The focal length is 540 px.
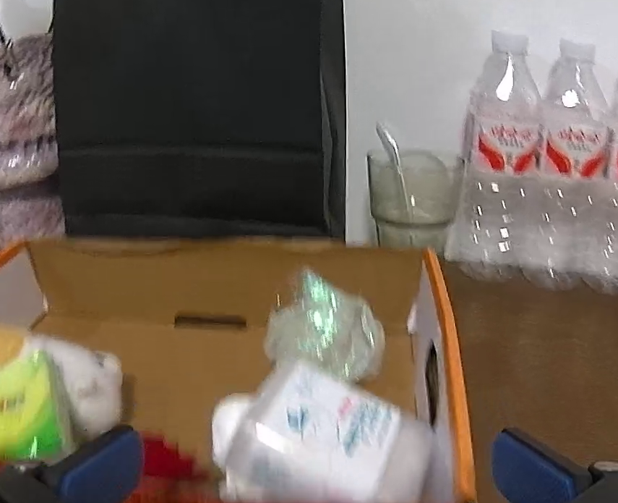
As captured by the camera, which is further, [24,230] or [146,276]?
[24,230]

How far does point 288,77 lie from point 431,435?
271 millimetres

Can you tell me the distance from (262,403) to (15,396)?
0.448 feet

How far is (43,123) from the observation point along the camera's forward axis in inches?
18.89

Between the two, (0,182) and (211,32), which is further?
(0,182)

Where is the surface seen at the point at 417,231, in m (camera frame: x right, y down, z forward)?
(0.094, -0.018, 0.463)

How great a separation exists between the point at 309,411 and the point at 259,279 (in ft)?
0.571

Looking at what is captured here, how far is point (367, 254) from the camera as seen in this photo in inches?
14.85

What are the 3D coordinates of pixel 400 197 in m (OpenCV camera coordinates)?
(0.078, -0.047, 0.458)

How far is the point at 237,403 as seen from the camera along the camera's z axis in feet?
0.914

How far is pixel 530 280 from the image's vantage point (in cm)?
48.5

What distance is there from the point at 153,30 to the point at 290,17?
0.120 metres

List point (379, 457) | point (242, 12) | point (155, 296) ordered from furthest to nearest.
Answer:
point (155, 296)
point (242, 12)
point (379, 457)

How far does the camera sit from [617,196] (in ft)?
1.387

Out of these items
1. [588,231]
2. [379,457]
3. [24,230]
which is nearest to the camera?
[379,457]

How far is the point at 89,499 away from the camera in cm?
9.4

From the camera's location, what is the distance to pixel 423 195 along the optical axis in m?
0.452

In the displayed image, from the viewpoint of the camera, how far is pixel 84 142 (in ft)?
1.488

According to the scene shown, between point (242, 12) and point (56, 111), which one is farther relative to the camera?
point (56, 111)

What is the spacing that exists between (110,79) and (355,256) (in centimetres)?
26.0

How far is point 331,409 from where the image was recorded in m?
0.237

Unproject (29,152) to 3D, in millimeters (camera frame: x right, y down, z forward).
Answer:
(-277, -104, 479)

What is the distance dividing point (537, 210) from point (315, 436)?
32.5 cm
